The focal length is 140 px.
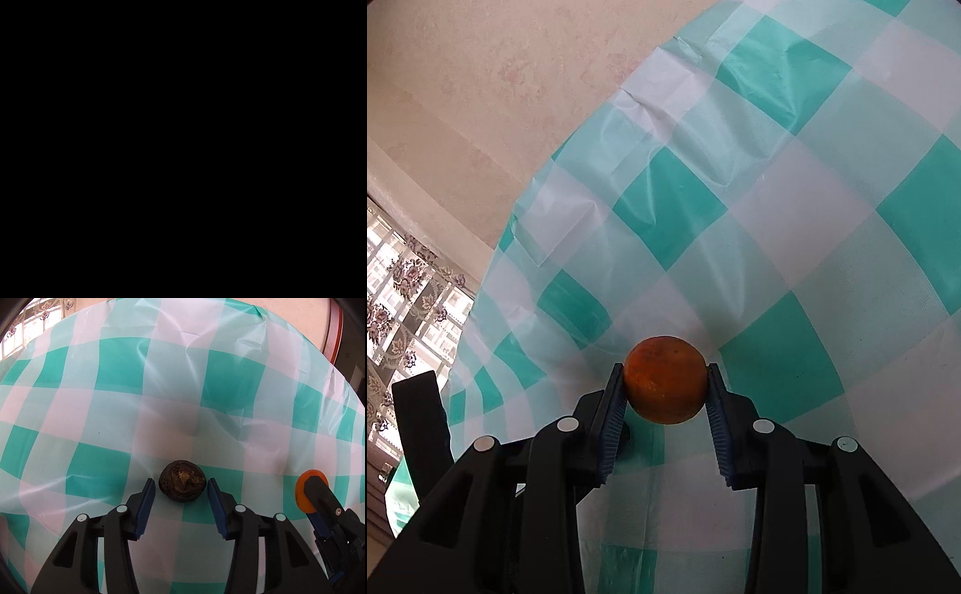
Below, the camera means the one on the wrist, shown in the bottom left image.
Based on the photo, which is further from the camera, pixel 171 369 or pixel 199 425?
pixel 199 425

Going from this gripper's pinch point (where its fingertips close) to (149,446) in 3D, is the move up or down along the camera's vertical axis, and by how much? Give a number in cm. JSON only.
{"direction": "up", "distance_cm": 3.6}

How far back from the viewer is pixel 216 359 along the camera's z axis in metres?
0.10

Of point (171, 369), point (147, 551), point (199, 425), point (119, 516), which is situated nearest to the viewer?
point (119, 516)

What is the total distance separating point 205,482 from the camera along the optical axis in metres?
0.12

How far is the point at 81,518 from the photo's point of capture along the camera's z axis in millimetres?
60

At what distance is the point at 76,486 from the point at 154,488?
7.3 cm

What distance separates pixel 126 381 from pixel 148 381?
0.072 ft

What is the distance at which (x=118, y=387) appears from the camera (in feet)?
0.38

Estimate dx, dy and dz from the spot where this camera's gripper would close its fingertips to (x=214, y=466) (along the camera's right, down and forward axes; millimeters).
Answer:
(31, -16, 3)

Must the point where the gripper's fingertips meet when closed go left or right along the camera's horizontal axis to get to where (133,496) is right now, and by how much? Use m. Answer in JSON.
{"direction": "left", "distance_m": 0.034}

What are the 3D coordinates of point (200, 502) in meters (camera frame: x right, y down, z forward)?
(0.016, 0.049, 0.119)

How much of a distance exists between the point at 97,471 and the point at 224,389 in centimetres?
13.8

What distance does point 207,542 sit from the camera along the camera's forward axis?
98mm

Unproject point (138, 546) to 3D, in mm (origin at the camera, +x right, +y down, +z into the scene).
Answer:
(-36, 81, 91)

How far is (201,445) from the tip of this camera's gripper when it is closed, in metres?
0.04

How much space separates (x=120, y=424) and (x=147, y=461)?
0.04 meters

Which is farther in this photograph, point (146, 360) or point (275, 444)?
point (275, 444)

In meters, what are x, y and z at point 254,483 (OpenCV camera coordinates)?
(0.076, 0.037, 0.131)

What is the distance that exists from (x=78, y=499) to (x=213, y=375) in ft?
0.54

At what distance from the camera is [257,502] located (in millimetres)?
121

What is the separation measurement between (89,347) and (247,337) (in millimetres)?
156

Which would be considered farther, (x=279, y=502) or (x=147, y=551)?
(x=279, y=502)

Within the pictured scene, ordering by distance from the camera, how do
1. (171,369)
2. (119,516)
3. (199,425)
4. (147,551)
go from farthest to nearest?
(199,425) → (171,369) → (147,551) → (119,516)

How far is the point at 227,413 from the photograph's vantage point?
12.7 centimetres

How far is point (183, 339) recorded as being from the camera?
0.317 feet

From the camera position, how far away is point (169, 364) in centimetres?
10.9
